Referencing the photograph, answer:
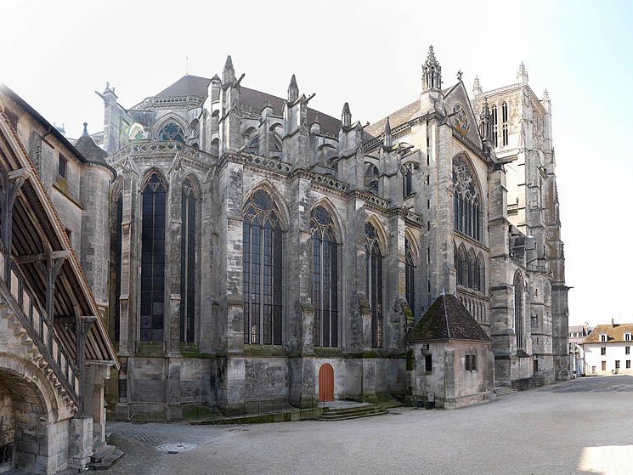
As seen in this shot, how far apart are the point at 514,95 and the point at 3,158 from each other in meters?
60.0

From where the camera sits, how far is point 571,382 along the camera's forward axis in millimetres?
51256

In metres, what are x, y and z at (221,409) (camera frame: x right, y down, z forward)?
(-3.77, 6.81, 22.31)

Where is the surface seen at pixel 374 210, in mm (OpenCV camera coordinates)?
(3168, -1492, 30816)

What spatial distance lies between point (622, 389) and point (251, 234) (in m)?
29.5

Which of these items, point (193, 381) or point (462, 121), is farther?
point (462, 121)

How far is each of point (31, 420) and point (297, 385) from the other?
45.0 feet

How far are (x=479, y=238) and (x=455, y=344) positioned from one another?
14.9 m

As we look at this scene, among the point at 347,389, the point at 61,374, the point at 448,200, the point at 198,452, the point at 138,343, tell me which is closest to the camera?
the point at 61,374

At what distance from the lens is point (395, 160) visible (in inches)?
1290

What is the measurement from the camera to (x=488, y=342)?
30512 millimetres

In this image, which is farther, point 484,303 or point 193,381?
point 484,303

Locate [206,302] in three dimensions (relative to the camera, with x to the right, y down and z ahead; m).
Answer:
(-4.67, 2.78, 23.96)

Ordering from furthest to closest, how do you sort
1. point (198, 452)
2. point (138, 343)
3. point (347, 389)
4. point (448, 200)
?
point (448, 200), point (347, 389), point (138, 343), point (198, 452)

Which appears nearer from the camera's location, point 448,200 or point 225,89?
point 225,89

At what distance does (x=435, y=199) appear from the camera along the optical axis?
34535 millimetres

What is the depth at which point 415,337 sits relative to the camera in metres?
29.3

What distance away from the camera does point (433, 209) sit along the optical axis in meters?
34.5

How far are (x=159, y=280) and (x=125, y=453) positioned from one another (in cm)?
931

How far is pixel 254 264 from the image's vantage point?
2525 centimetres

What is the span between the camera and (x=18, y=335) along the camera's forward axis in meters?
10.2

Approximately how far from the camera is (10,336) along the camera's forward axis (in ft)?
32.7

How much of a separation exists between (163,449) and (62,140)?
9.25 m
